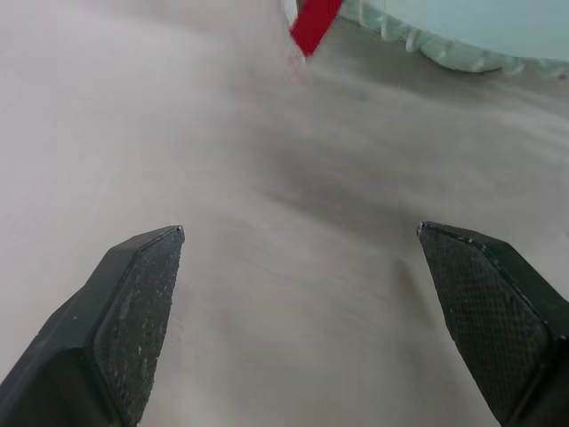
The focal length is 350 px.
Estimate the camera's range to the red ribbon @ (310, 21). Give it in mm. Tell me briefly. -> The red ribbon @ (310, 21) appears at a camera distance of 71 mm.
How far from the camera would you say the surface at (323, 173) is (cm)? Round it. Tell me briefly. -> The surface at (323, 173) has a depth from the camera of 12 cm.
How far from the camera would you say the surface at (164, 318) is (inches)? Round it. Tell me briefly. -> From where the picture was taken, the surface at (164, 318) is about 3 in away.
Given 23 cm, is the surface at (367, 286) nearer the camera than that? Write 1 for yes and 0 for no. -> 1
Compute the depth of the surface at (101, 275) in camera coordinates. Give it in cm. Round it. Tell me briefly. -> The surface at (101, 275) is at a depth of 7 cm.
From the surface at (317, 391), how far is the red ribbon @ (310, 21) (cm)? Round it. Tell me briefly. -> The surface at (317, 391) and the red ribbon @ (310, 21) are 9 cm apart.
